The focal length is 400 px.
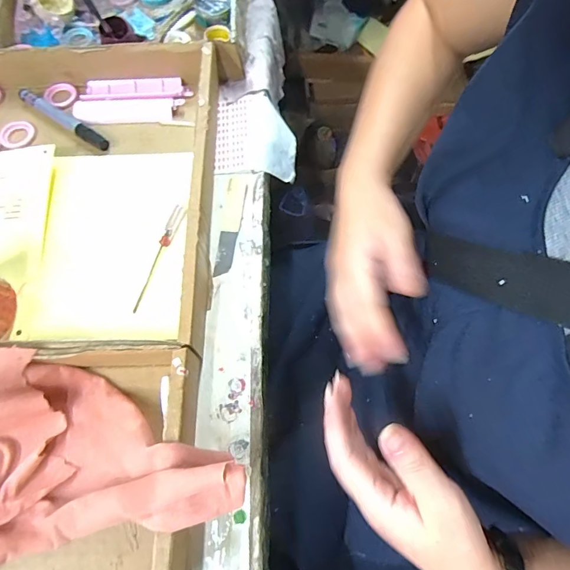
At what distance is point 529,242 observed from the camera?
0.210 meters

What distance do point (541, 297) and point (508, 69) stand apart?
0.380 ft

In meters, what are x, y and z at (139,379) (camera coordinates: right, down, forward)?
(-0.129, 0.084, 0.356)

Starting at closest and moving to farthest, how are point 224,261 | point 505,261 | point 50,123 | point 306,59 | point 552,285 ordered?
point 552,285 → point 505,261 → point 224,261 → point 50,123 → point 306,59

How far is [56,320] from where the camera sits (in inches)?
14.78

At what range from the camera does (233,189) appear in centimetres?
43.2

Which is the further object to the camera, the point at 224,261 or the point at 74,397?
the point at 224,261

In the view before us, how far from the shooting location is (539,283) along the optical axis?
207 millimetres

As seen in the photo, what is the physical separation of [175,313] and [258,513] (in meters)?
0.186

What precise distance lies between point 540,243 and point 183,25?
51.0cm

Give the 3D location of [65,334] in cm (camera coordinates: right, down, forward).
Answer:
(-20.0, 4.5, 36.8)

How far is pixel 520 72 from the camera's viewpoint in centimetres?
19.7

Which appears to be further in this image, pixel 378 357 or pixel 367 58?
pixel 367 58

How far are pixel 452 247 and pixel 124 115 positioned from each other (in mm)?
395

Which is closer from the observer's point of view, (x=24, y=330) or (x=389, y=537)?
(x=389, y=537)

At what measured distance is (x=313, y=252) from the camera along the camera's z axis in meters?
0.563

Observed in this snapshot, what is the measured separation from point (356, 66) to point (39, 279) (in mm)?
714

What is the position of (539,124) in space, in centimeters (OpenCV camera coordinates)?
(12.4, -7.8, 19.6)

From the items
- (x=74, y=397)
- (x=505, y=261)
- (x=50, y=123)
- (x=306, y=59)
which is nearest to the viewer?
(x=505, y=261)

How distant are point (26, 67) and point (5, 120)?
65 millimetres

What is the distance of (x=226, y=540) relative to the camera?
1.031ft

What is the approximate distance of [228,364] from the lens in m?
0.366

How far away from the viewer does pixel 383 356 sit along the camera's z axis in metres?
0.300
